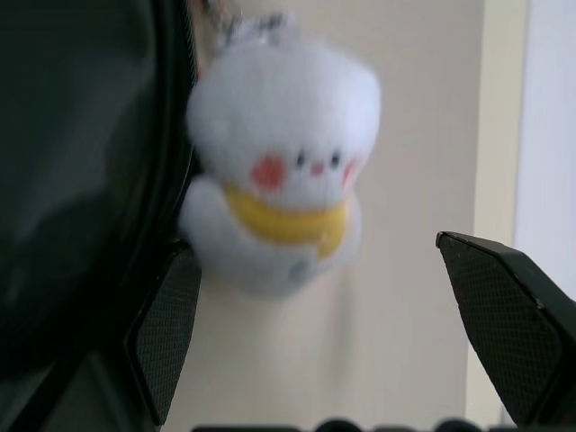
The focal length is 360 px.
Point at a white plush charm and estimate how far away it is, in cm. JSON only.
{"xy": [280, 166], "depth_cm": 8.3}
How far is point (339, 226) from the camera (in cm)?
9.8
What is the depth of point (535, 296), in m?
0.065
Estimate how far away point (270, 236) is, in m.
0.088
